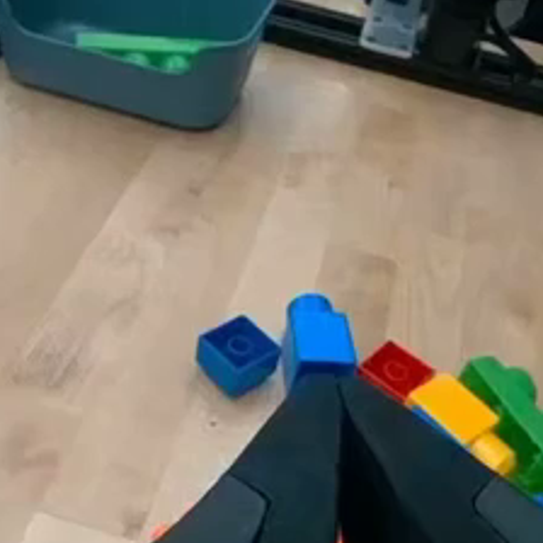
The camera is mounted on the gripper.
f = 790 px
Prompt: Based on the photo, is the blue block seen at column 238, row 352 too wide to grip with fingers that open to 0.6 in? Reply YES or NO.
Response: YES

Prompt: Toward which side of the frame must the yellow block seen at column 442, row 396 be moved to get to the blue block seen at column 238, row 352? Say left or right.
Response: left

